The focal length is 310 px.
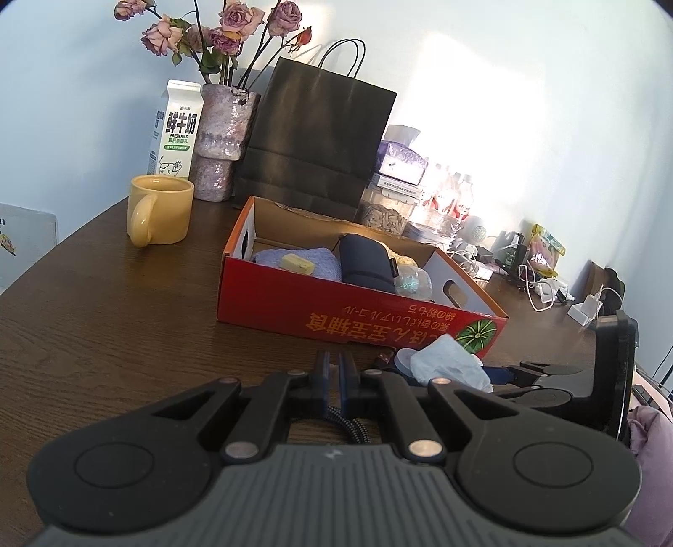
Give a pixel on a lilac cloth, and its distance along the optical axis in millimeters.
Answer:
[326, 264], 363 millimeters

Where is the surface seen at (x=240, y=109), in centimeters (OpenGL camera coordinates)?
(-18.1, 33.2, -52.5)

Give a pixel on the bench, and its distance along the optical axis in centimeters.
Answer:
(105, 327), 22.4 centimeters

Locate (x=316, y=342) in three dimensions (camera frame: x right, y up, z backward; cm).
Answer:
(-1.7, -6.2, -31.0)

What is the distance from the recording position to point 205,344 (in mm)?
257

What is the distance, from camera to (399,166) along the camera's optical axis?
0.603m

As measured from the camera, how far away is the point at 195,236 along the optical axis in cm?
44.4

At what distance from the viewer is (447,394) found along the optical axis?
0.081m

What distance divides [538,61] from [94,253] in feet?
3.793

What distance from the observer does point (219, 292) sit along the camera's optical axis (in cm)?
27.2

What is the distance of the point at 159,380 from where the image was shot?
0.205 m

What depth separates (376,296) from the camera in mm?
292

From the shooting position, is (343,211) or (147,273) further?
(343,211)

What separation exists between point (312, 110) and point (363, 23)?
0.288m

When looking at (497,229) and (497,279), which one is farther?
(497,229)

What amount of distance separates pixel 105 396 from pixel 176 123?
1.593ft

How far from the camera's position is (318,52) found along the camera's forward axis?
1.905ft

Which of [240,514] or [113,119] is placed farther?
[113,119]

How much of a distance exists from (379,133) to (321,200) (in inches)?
7.23
